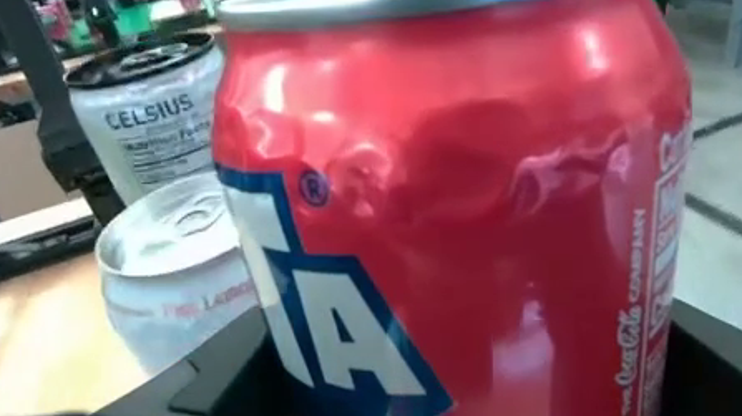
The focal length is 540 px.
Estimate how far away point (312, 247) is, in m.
0.07
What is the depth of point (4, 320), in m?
0.64
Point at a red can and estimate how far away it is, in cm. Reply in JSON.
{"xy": [463, 217], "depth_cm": 6.0}
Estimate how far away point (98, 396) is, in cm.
49.9
